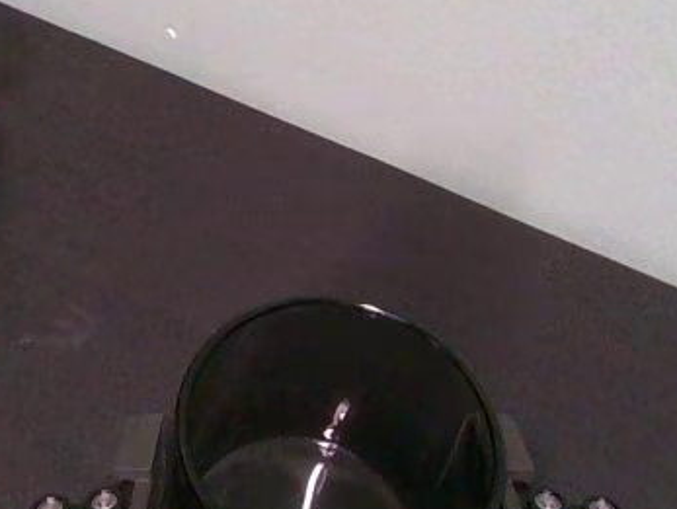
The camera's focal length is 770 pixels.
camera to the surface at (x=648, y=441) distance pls Roughly 24.4 centimeters
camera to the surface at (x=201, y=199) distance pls Roughly 28.4 centimeters
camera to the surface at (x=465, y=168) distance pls Roughly 31.1 centimeters
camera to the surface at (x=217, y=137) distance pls Roughly 31.3 centimeters
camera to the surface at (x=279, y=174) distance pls Roughly 30.3 centimeters
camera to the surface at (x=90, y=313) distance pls Roughly 23.8 centimeters
